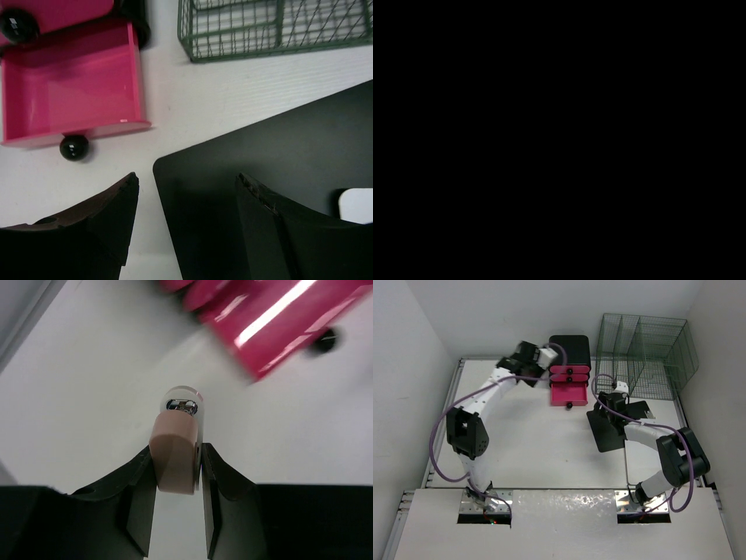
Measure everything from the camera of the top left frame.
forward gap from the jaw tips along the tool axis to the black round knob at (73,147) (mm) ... 73
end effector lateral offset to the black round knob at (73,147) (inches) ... 4.6 left
